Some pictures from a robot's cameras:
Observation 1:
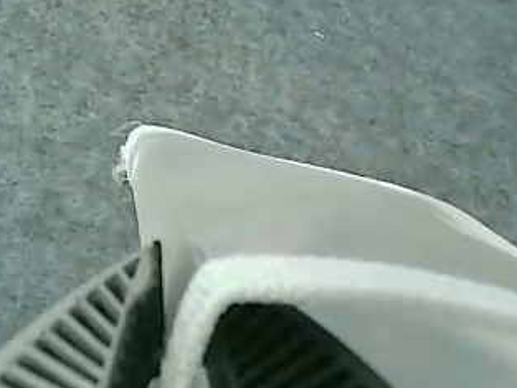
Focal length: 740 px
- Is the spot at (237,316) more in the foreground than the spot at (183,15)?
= Yes.
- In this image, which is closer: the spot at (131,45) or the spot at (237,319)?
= spot at (237,319)
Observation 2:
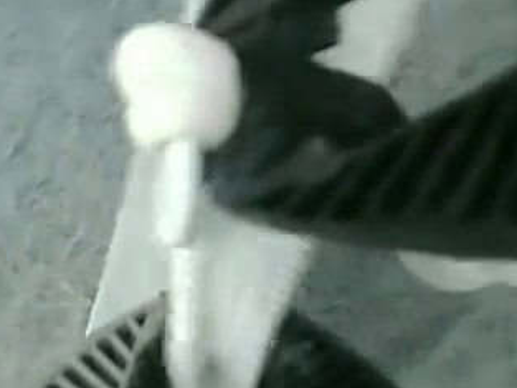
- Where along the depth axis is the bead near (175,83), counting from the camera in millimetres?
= 83
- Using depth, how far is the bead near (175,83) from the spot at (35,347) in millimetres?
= 246
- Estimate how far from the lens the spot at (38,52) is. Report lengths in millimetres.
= 381
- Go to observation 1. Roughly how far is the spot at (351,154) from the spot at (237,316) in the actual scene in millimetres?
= 214
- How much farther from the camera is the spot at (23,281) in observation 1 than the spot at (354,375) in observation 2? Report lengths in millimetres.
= 159
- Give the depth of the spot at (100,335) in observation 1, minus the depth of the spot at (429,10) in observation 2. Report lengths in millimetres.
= -174
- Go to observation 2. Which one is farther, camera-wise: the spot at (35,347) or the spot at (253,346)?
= spot at (35,347)
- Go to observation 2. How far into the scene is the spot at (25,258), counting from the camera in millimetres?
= 325
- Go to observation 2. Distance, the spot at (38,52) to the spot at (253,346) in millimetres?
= 305
